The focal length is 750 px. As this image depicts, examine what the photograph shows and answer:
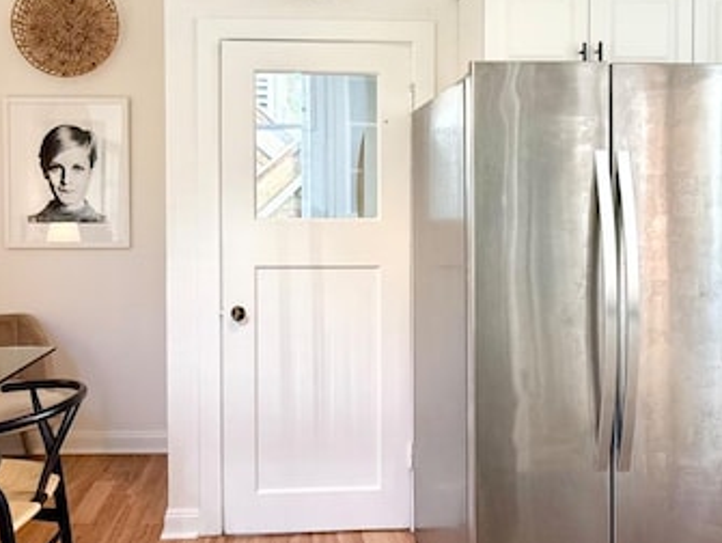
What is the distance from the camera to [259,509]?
308cm

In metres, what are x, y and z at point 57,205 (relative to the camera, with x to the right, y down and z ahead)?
(-1.59, -0.35, 3.97)

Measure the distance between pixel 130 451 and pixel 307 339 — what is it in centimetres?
162

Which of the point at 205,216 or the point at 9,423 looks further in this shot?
the point at 205,216

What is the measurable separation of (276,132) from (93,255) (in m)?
1.55

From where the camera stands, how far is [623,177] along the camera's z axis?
6.77 ft

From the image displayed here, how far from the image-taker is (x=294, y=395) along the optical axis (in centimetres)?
306

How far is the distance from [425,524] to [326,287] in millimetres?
970

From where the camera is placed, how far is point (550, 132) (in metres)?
2.09

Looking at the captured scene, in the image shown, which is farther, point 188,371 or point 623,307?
point 188,371

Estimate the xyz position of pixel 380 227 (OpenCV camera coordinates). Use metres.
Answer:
(0.08, -0.18, 3.05)

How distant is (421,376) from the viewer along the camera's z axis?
287 centimetres

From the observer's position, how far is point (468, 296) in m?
2.15

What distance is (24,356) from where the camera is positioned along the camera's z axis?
2499 mm

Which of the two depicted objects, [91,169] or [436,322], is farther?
[91,169]

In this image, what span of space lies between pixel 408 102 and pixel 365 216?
0.49 m

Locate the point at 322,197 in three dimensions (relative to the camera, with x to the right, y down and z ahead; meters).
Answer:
(-0.16, -0.30, 3.04)

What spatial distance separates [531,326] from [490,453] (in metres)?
0.38

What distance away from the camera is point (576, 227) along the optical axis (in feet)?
6.91

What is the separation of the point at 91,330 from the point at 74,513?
105cm

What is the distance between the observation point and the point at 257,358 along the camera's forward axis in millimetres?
3049

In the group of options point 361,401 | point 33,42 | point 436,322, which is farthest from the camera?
point 33,42

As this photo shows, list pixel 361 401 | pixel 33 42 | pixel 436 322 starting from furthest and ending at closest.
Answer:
pixel 33 42, pixel 361 401, pixel 436 322
